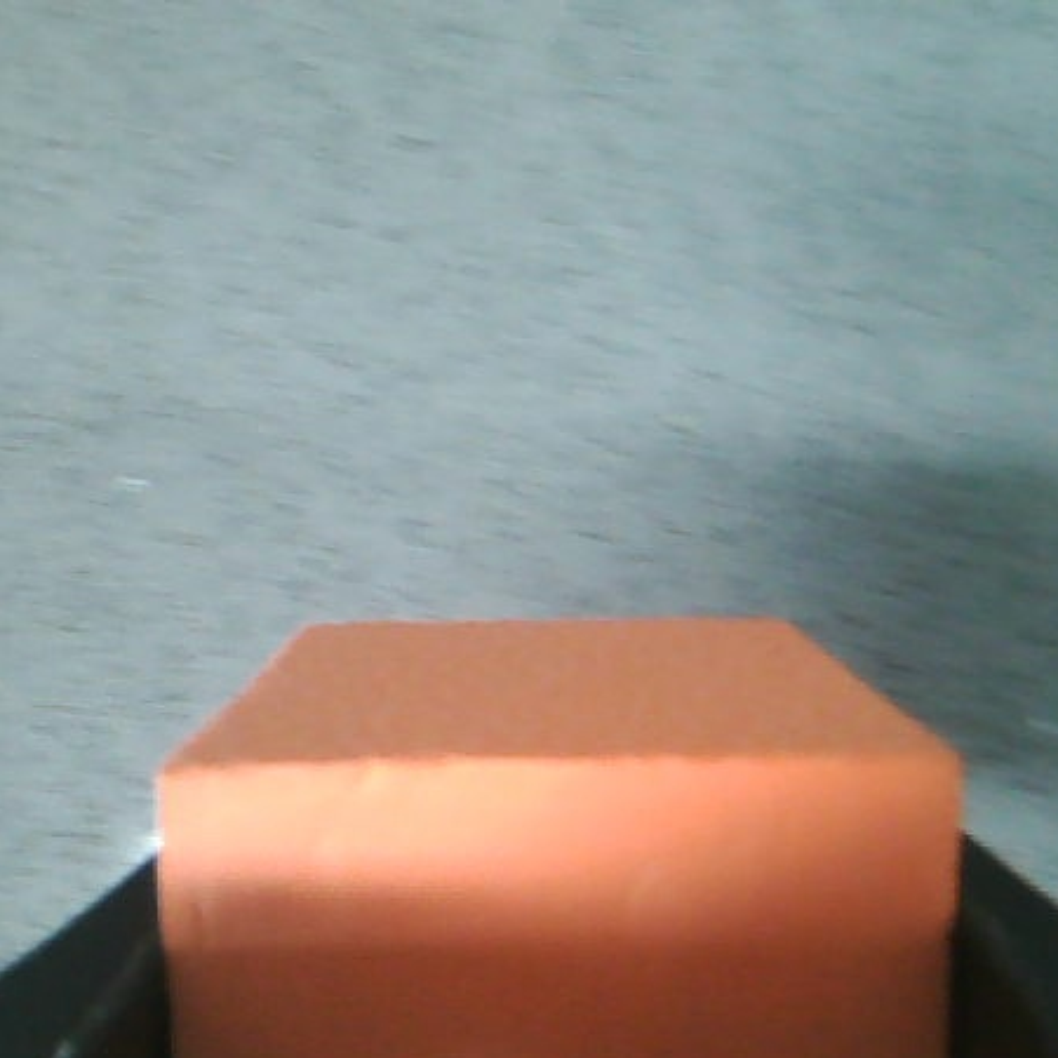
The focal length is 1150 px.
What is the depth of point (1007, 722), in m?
0.25
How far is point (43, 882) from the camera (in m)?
0.29
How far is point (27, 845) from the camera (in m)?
0.29
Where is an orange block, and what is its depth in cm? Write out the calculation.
Pixel: (499, 875)
Opposite edges: (161, 873), (955, 873)
Size in pixels = 955 - 161 = 794 px
True size ≈ 5.3 cm
Depth = focal length · true size / size in pixels = 1150 · 5.3 / 794 = 7.7 cm
